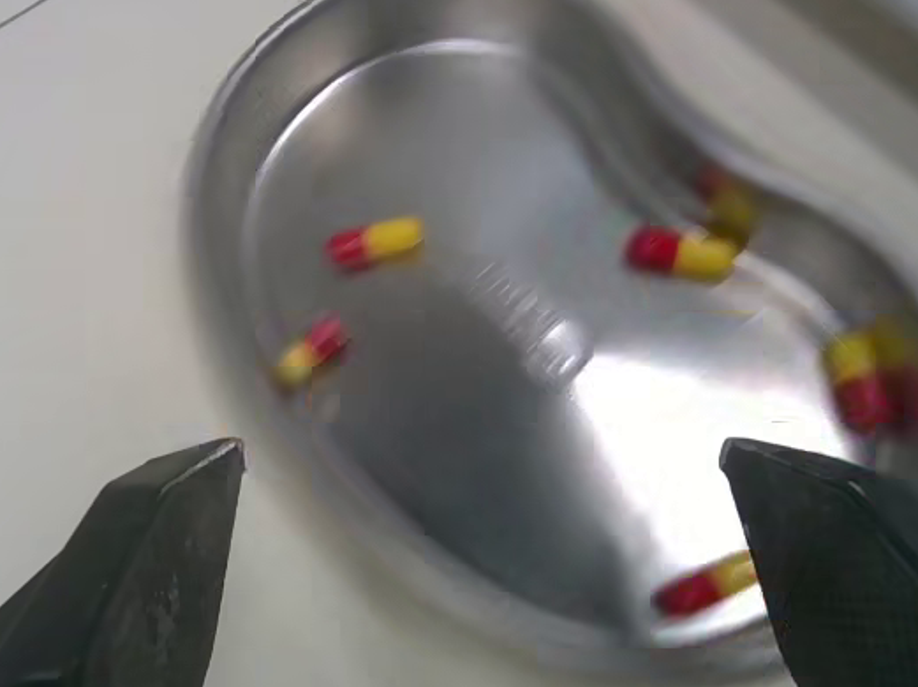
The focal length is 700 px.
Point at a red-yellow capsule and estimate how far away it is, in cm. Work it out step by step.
Position in the image: (356, 249)
Edge pixels: (329, 255), (422, 232)
Apparent size = √((422 - 329)² + (255 - 232)²) = 96 px
Physical size ≈ 2.3 cm
Depth = focal length · physical size / apparent size = 700 · 2.3 / 96 = 16.8 cm
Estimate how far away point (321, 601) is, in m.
0.14
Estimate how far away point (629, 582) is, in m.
0.14
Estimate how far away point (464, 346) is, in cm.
16.2
